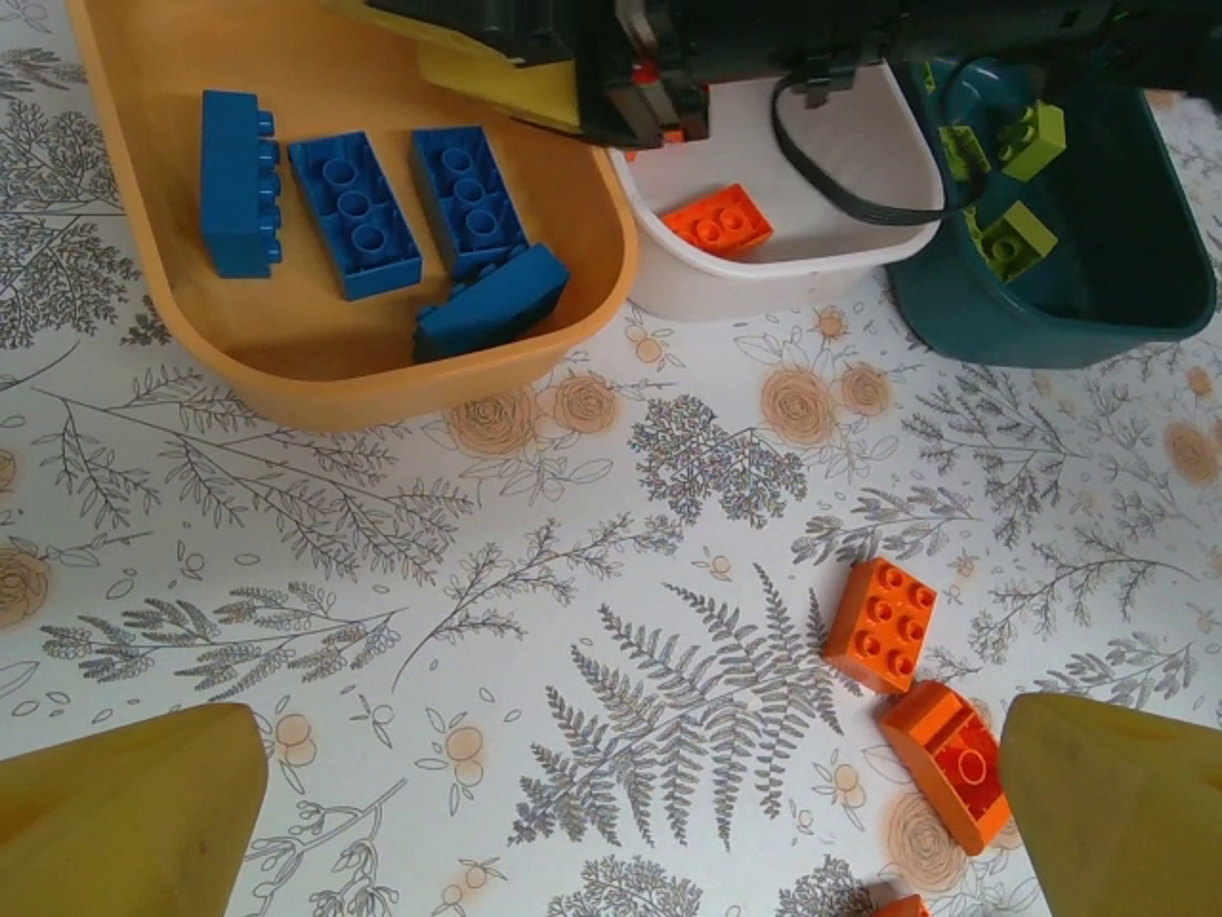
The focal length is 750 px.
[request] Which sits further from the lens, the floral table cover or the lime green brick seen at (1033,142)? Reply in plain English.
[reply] The lime green brick is farther.
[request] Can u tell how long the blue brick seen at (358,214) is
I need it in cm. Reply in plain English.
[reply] About 6.8 cm, I think.
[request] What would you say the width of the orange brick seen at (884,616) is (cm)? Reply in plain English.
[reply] I'd estimate 3.6 cm.
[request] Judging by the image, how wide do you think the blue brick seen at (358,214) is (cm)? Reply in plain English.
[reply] Maybe 3.3 cm.
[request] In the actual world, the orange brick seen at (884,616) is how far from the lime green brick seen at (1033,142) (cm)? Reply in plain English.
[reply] About 31.4 cm.
